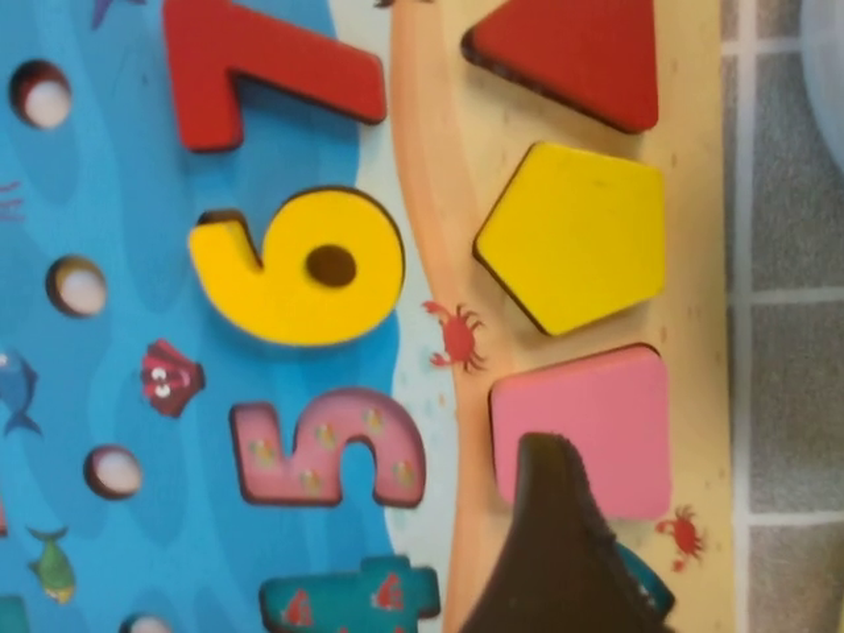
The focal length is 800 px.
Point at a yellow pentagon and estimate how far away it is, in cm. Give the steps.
Position in the image: (575, 236)
Opposite edges: (553, 336), (593, 151)
Size in the image = √((593 − 553)² + (336 − 151)²) = 189 px
Actual size ≈ 3.4 cm
Distance = focal length × actual size / size in the image = 800 × 3.4 / 189 = 14.4 cm
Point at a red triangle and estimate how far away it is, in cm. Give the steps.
Position in the image: (575, 54)
Opposite edges: (482, 66), (656, 66)
Size in the image = 656 − 482 = 174 px
Actual size ≈ 3.0 cm
Distance = focal length × actual size / size in the image = 800 × 3.0 / 174 = 13.8 cm
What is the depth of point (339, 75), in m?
0.142
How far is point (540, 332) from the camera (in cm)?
15.8
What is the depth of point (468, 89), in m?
0.147
